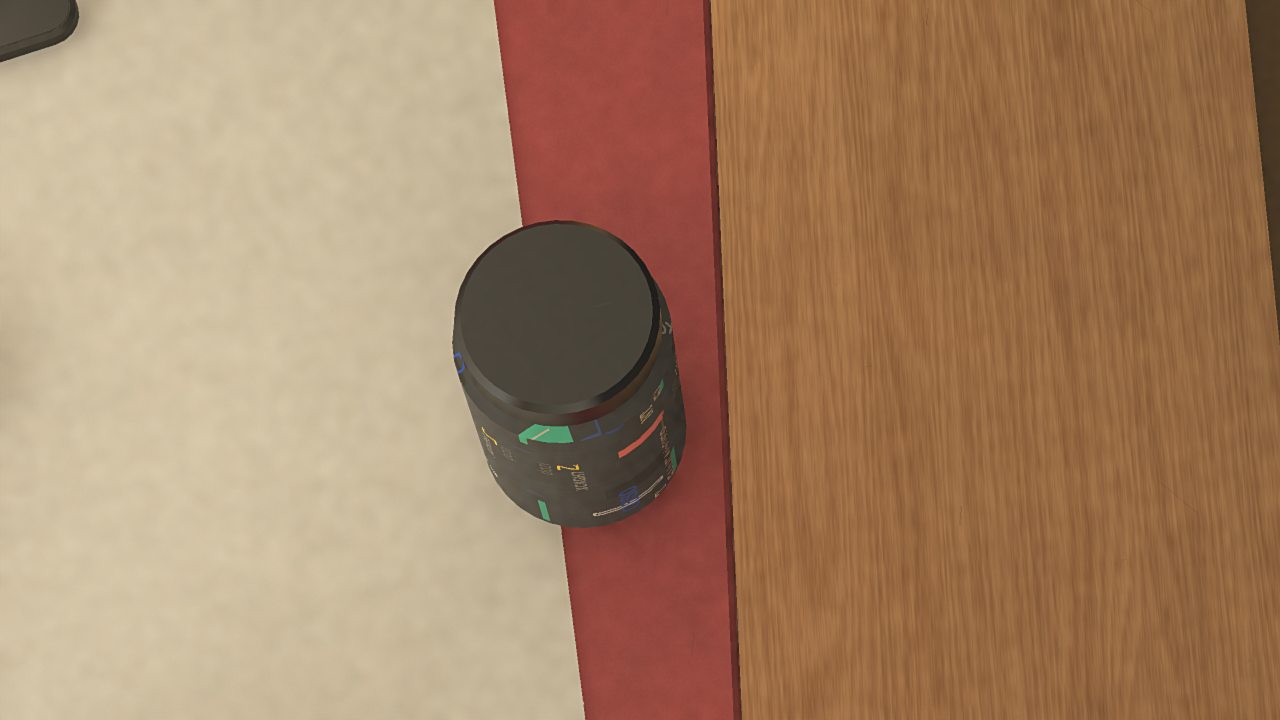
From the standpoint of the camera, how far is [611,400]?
958 mm

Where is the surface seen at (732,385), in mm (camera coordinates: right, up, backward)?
(48, -13, -1798)

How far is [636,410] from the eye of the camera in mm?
974

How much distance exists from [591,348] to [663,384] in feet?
0.103

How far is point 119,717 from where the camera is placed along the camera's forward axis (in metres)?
1.047

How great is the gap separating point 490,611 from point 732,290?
0.779 m

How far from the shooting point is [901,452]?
1.780 meters

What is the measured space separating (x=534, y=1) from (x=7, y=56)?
17.3 cm

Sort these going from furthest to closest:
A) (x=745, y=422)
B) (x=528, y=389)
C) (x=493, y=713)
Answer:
1. (x=745, y=422)
2. (x=493, y=713)
3. (x=528, y=389)

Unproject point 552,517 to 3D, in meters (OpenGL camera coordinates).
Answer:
(-0.027, -0.048, -1.046)

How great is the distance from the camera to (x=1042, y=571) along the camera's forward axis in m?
1.754

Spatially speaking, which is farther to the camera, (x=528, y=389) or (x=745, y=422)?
(x=745, y=422)

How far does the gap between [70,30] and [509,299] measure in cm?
23.3

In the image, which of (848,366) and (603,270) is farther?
(848,366)

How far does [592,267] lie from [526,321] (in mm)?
24

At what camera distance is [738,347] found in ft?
5.921

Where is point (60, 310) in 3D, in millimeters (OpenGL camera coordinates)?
(-184, 16, -1092)

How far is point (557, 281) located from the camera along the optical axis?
96.7 centimetres

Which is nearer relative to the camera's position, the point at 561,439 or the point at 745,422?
the point at 561,439

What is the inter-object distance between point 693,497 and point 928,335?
0.754 m

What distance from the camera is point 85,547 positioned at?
41.94 inches

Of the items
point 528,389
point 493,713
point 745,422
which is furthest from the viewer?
point 745,422

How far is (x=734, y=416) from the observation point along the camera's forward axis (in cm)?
179.2
